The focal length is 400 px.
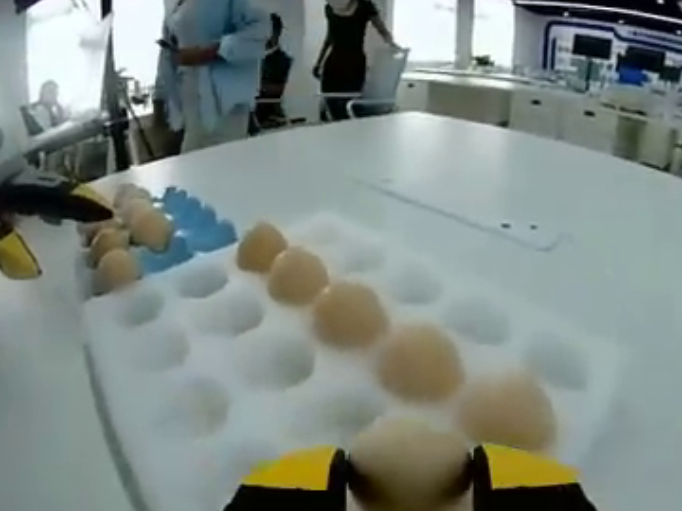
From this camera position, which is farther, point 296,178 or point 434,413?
point 296,178

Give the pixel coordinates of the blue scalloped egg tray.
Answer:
(192, 226)

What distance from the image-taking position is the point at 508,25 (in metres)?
5.842

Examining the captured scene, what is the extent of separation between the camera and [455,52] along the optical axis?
18.791 feet

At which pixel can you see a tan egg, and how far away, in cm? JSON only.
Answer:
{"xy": [408, 470], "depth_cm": 9.8}

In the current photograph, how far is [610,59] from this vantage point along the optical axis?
417.6cm

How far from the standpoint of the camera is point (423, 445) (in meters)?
0.103

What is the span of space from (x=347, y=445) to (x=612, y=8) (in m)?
7.526

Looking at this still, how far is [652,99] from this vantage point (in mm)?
1918

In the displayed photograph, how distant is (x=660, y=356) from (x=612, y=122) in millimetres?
2445

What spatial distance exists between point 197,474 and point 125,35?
15.795 ft

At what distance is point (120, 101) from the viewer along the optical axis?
88.9cm

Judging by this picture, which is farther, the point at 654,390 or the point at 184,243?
the point at 184,243

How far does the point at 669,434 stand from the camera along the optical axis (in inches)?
6.00

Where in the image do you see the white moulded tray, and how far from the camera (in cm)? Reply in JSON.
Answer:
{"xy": [203, 404], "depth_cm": 18.2}

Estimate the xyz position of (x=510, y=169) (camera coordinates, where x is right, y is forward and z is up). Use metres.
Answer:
(0.284, 0.624, 0.150)

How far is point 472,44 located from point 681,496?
691.7cm

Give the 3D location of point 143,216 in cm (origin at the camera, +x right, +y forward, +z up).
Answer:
(-18.7, 34.1, 3.6)

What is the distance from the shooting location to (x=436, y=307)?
0.237m

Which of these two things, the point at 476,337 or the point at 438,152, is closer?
the point at 476,337
